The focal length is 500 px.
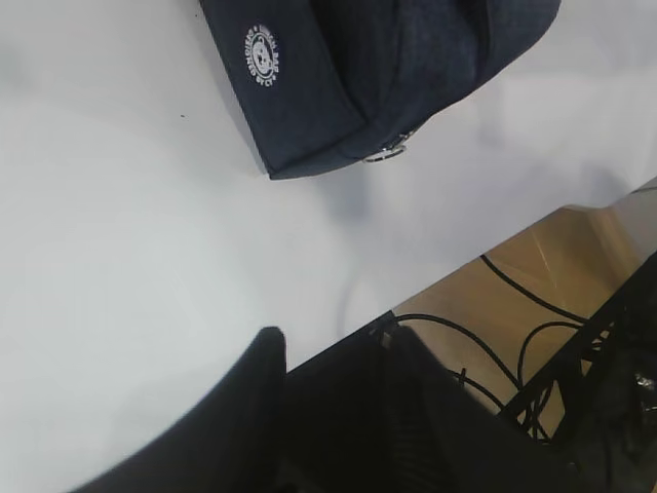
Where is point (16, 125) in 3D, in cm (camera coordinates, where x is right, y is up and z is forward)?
(-17.9, 6.0, 29.3)

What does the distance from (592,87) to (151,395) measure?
1.504ft

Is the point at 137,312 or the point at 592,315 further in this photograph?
the point at 592,315

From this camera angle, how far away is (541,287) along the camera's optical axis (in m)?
1.270

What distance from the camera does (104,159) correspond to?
1.016 feet

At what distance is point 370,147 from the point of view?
26.6cm

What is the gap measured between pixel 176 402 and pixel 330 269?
0.132 meters

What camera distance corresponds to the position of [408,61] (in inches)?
8.57

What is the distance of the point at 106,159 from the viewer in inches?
12.21

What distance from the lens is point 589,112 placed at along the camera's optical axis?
1.557 ft

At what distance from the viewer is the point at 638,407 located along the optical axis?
43.3 cm

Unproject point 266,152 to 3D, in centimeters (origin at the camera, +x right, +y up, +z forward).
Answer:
(-4.2, 5.2, 33.8)

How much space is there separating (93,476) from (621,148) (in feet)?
1.670

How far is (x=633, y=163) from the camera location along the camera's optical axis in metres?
0.492

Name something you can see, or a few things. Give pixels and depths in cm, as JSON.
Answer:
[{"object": "bag", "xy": [339, 73], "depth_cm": 24.7}]

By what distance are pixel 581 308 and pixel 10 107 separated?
4.446 feet

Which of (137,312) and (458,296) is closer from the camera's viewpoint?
(137,312)

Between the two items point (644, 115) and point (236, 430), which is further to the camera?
point (644, 115)
